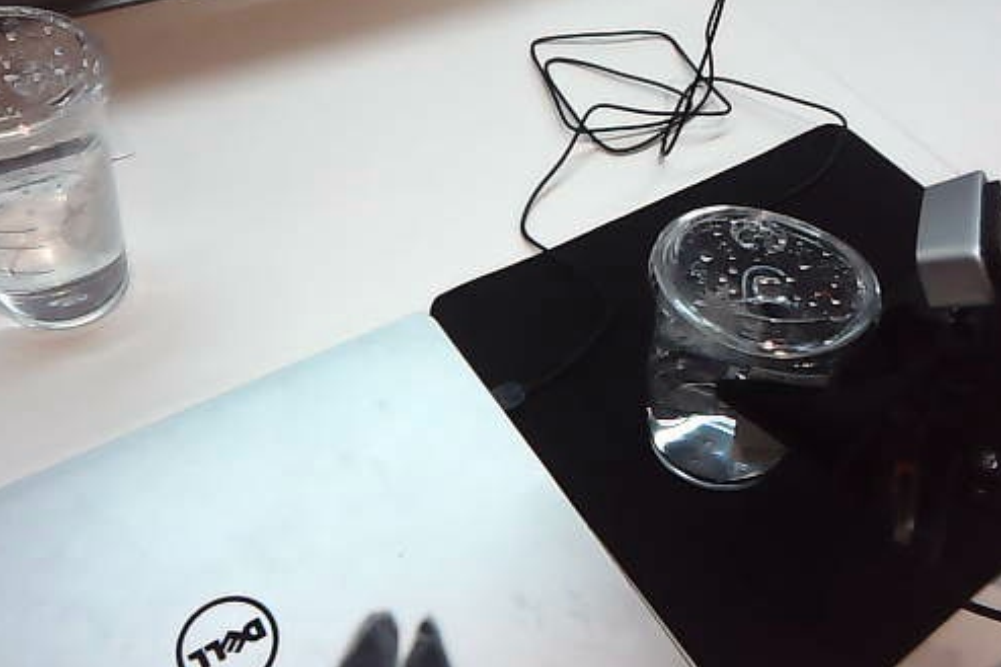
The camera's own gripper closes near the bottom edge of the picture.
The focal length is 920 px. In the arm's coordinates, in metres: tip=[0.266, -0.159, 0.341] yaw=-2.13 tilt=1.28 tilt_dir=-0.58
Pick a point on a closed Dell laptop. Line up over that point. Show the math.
Closed Dell laptop: pixel (213, 607)
Going straight down, the gripper lands: below the image
Error right in the image ~ -0.088 m
Error up in the image ~ 0.136 m
Image right, in the arm's axes = (cos(yaw), sin(yaw)) = (cos(-2.13), sin(-2.13)) = (-0.531, -0.848)
Image up, in the arm's axes = (-sin(yaw), cos(yaw)) = (0.848, -0.531)
Move = error right * image right + error up * image up = -0.088 * (-0.531, -0.848) + 0.136 * (0.848, -0.531) = (0.162, 0.002) m
Goal = tip + move = (0.266, -0.159) + (0.162, 0.002) = (0.428, -0.157) m
Length of the move = sqrt(0.162**2 + 0.002**2) = 0.162 m
Lined up before the move (within 0.02 m)? 0.162 >= 0.02, so no
